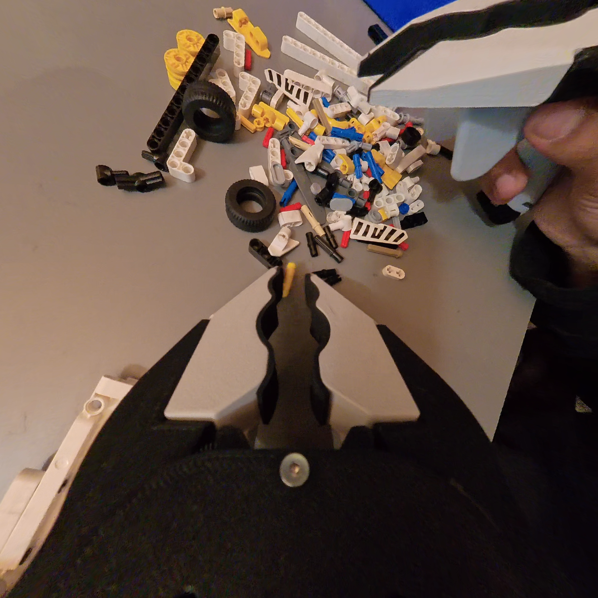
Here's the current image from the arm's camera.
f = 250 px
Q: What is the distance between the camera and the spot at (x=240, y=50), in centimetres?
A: 18.0 centimetres
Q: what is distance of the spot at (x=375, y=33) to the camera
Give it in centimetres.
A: 22.8 centimetres
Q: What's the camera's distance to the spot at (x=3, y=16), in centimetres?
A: 15.0 centimetres
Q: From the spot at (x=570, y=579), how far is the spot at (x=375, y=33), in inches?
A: 16.2 inches
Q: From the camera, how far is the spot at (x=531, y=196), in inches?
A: 6.7 inches
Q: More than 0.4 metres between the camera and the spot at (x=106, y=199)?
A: no
